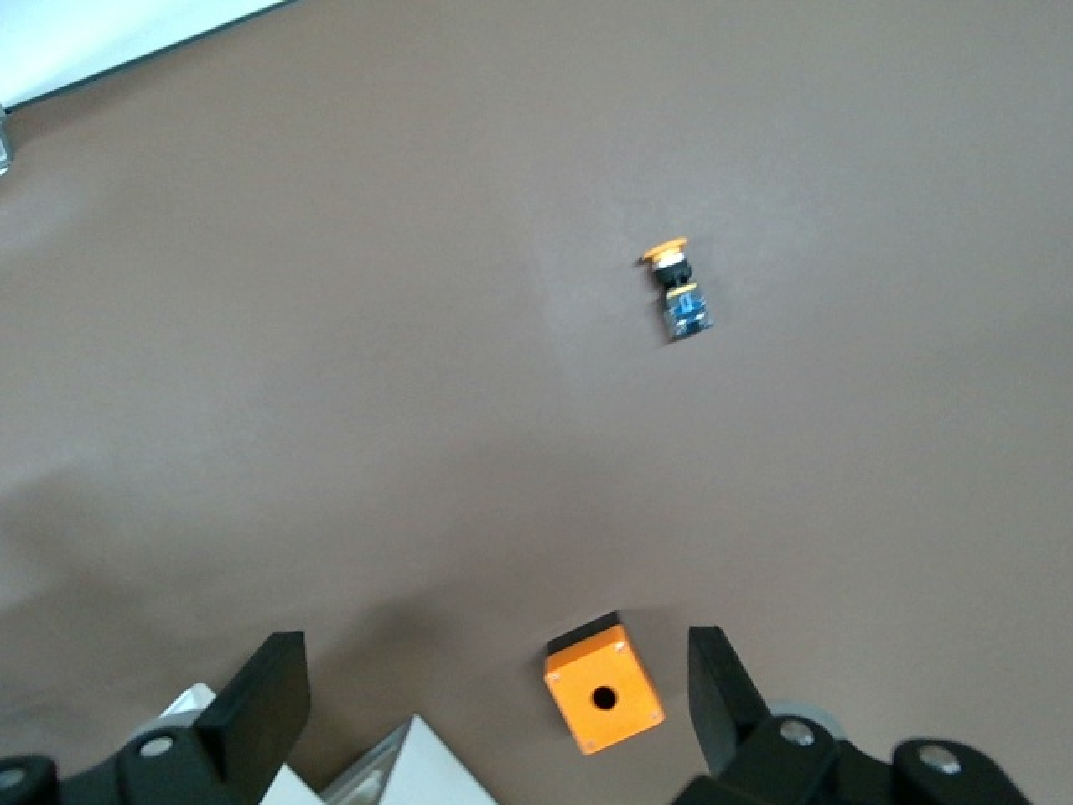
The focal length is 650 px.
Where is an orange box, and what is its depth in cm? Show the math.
Position in the image: (601, 688)
Edges: (557, 705), (641, 664)
Span in the image = √((641 − 557)² + (705 − 664)²) = 93 px
Actual span ≈ 7.7 cm
Distance from the camera = focal length × actual span / span in the image = 650 × 7.7 / 93 = 53.8 cm
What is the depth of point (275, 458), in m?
0.59
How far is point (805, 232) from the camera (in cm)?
55.1
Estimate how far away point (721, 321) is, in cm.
56.0
